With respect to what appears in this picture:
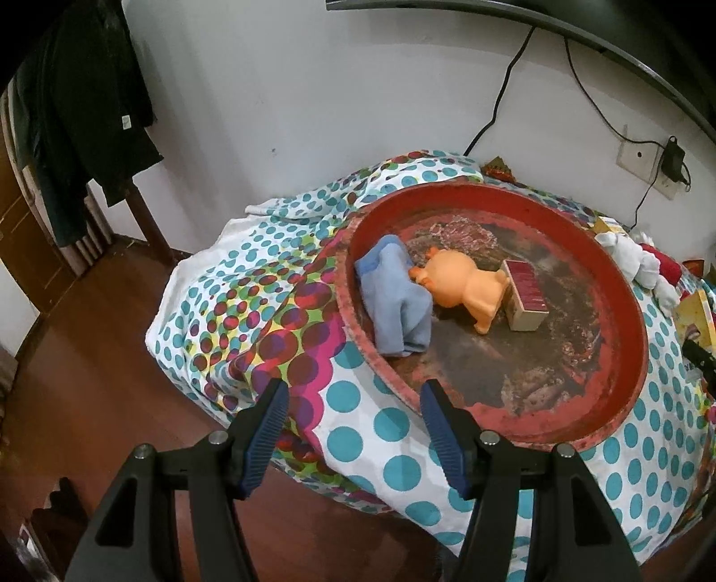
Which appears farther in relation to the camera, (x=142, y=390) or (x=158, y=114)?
(x=142, y=390)

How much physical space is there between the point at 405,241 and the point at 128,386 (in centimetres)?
126.5

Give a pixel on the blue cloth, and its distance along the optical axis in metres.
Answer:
(396, 305), 0.180 metres

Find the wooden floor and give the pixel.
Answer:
[90,381]

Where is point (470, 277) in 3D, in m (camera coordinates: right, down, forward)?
(0.092, -0.024, 0.202)

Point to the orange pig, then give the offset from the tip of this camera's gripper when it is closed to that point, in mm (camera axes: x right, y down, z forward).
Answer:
(466,287), offset (88, -52, 72)

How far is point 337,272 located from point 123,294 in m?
1.71

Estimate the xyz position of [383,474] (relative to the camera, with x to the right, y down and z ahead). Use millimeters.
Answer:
(19, 107, 153)

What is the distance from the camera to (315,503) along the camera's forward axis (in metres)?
0.65

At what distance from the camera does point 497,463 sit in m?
0.06

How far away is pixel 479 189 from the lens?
1.029ft

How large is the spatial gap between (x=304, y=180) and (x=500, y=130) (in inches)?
18.26

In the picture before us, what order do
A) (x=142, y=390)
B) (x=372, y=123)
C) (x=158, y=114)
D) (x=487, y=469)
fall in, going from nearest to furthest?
(x=487, y=469) < (x=372, y=123) < (x=158, y=114) < (x=142, y=390)

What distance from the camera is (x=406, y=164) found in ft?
1.31

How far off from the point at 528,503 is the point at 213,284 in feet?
1.66

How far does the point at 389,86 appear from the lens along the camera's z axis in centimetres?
37.8

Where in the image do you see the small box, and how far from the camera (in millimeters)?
(526,293), 201 millimeters

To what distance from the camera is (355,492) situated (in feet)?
0.85

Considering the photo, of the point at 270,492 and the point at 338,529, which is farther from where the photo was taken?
the point at 270,492

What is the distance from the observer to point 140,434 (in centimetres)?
74.3

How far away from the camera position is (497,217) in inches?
12.69
